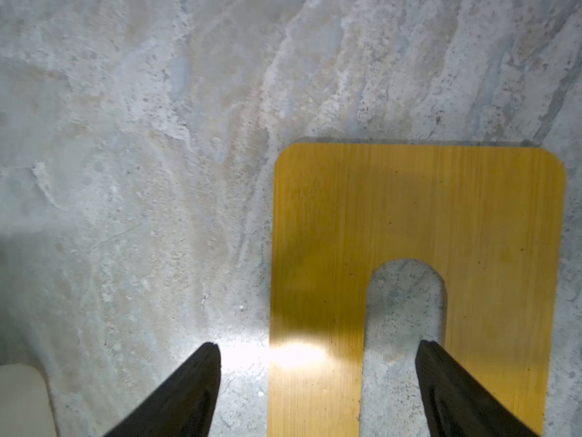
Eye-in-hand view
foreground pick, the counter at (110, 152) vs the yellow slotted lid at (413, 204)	The yellow slotted lid.
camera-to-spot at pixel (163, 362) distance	137 millimeters.
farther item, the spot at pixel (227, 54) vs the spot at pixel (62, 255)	The spot at pixel (62, 255).
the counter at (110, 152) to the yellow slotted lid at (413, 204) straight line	150 millimeters.
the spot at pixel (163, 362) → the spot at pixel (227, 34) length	157 millimeters.
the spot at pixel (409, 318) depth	116 millimeters.
